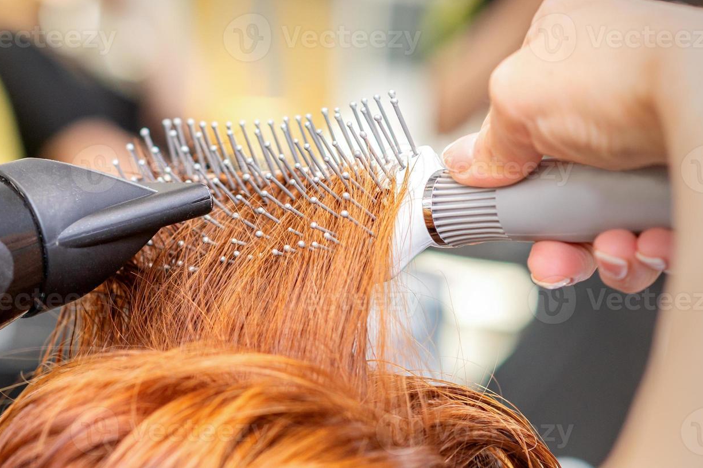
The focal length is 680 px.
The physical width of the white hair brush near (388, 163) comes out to six centimetres.
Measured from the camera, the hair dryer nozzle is twenty centimetres away.
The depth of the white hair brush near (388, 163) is twenty-five centimetres.
